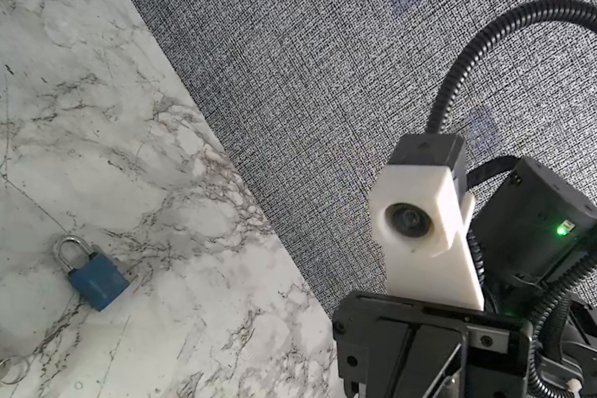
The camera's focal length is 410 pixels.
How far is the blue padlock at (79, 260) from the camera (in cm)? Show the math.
Physical size ~ 6.5 cm
Endpoints: (59, 239), (115, 297)
Apparent size = sqrt((115 - 59)**2 + (297 - 239)**2) = 81 px
Depth = focal length * physical size / apparent size = 410 * 6.5 / 81 = 32.9 cm
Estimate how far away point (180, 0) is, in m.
0.664
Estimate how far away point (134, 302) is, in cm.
37.4
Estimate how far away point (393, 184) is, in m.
0.166
